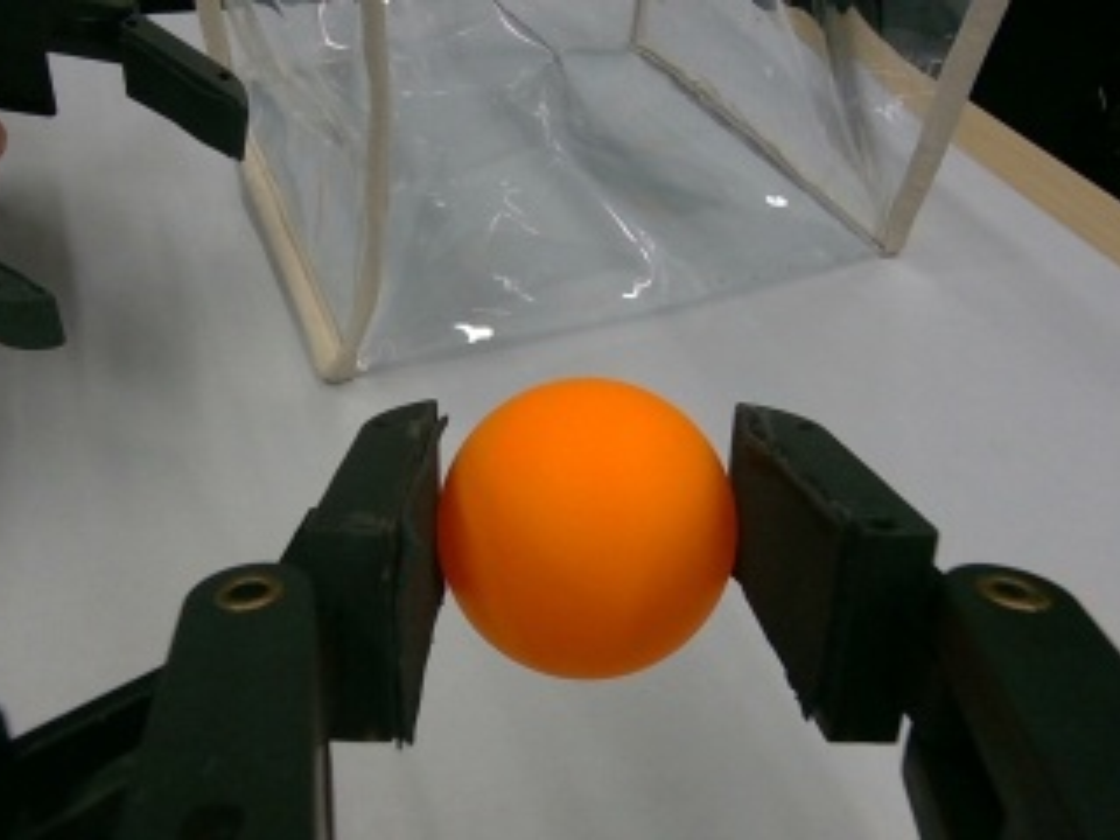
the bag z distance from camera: 0.340 m
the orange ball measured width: 0.035 m
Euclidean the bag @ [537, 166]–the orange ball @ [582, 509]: 0.291 m
